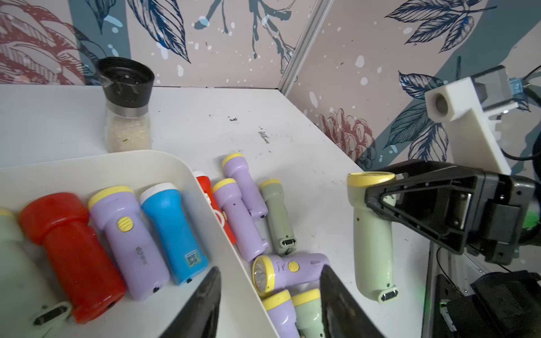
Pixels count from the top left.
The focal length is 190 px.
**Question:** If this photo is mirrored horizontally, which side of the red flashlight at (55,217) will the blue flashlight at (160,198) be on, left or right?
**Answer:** Left.

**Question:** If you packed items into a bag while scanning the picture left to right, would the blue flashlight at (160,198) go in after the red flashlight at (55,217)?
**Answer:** Yes.

